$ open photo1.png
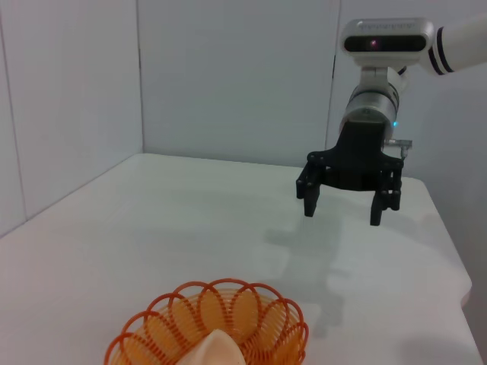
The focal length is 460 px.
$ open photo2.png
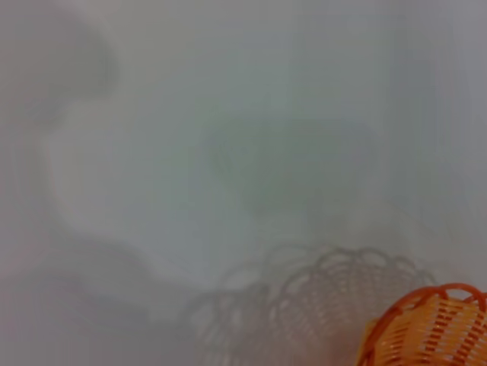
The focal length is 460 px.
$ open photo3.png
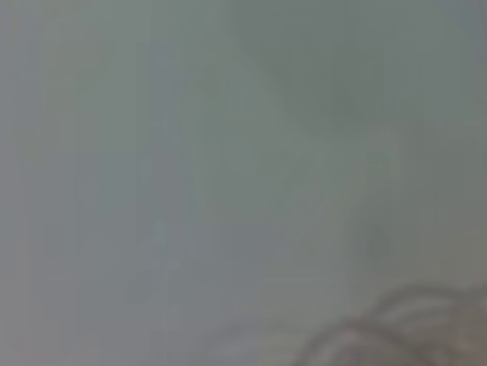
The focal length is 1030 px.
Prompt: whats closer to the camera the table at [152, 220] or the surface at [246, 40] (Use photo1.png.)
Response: the table at [152, 220]

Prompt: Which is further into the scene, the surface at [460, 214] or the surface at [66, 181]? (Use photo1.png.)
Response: the surface at [460, 214]

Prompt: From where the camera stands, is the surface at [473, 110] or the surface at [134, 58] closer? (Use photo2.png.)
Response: the surface at [134, 58]

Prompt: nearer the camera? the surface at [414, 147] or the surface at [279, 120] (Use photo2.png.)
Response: the surface at [279, 120]

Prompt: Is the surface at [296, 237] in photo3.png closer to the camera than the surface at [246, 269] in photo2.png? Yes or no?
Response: no

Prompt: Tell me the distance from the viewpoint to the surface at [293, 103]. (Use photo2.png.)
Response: 25.4 cm

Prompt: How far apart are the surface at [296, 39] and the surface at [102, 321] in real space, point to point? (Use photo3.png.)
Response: 9.4 cm

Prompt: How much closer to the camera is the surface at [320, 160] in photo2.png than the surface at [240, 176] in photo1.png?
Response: 60.9 cm

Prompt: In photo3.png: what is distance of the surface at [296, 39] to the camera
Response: 27.7 cm

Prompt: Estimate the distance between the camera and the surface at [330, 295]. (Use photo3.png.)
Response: 26.6 cm

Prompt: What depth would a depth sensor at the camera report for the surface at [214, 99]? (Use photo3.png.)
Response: 26.1 cm

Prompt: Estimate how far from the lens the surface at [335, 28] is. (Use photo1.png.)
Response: 83.6 cm

